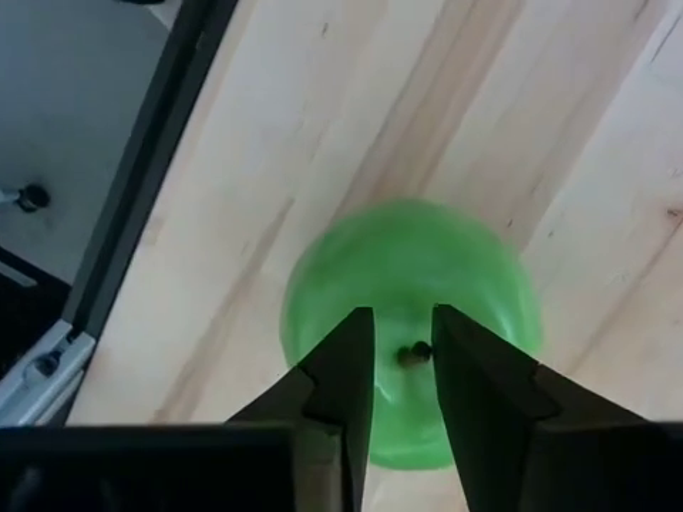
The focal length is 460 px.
The apple @ (x=406, y=270) lies at roughly 0.11 m from the camera.
The surface at (x=484, y=137) sits 0.17 m from the camera.
The distance between the camera and the surface at (x=205, y=53) comes out to 0.19 m.
From the lens, the surface at (x=389, y=373) is about 0.11 m away.
From the lens, the surface at (x=111, y=340) is about 0.22 m away.
The surface at (x=232, y=253) is at a depth of 0.20 m.
